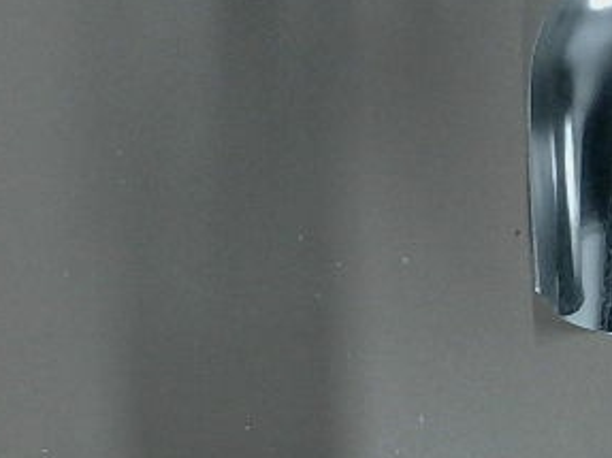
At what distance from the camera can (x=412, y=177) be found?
15.39 inches

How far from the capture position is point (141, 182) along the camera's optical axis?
0.409 meters

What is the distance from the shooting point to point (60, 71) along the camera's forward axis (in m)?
0.416

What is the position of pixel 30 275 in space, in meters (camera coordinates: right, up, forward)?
(-0.112, -0.019, 0.415)

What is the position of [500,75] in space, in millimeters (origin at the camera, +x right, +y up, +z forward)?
(77, 61, 386)

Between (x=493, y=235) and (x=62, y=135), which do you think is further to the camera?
(x=62, y=135)

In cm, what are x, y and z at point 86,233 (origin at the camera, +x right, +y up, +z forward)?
(-8.9, -0.2, 41.2)

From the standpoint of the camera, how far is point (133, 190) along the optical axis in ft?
1.343

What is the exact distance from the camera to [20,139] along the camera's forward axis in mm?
418

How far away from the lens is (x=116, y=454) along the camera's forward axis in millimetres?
407

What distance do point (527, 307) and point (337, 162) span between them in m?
0.095

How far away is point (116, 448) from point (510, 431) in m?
0.159

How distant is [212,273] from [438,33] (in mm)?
133

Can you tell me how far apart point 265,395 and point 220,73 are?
131 millimetres

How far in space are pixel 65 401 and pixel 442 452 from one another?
15.5 cm

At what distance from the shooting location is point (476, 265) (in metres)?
0.386

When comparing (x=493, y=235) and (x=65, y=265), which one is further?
(x=65, y=265)

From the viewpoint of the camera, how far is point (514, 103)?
1.263 ft

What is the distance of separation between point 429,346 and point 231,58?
5.55 inches

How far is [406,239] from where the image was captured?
391 millimetres
